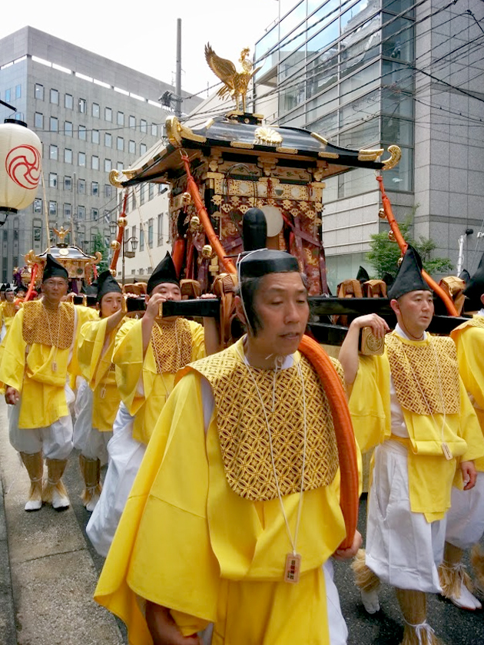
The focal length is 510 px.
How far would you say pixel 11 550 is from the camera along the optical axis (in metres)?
3.96

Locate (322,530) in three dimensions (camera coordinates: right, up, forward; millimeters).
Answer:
(258, -668, 1635)

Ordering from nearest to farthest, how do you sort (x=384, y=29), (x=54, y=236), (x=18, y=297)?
1. (x=18, y=297)
2. (x=384, y=29)
3. (x=54, y=236)

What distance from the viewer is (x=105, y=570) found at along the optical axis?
1581 millimetres

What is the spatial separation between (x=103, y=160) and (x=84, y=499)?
1989 inches

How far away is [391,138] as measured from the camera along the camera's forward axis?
18.3 metres

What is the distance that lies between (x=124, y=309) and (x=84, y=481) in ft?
7.44

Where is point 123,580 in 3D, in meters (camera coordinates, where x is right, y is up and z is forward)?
(-0.37, -0.81, 1.58)

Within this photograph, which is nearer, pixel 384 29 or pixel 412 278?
pixel 412 278

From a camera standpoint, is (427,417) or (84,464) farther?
(84,464)

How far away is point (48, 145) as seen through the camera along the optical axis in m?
47.1

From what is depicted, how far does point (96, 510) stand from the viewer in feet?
10.2

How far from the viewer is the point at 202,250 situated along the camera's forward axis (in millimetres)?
5281

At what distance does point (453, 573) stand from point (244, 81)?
19.6 ft

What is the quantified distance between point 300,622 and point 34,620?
2243 millimetres

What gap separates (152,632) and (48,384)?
369cm

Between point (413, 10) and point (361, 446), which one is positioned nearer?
point (361, 446)

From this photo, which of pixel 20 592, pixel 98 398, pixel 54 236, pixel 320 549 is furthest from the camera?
pixel 54 236

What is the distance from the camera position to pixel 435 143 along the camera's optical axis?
720 inches

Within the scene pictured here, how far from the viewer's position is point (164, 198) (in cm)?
3030

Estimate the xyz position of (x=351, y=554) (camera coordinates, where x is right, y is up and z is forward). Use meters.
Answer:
(0.36, -0.77, 1.69)

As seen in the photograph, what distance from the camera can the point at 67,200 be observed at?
47844 mm

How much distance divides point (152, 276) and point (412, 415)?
6.16 ft
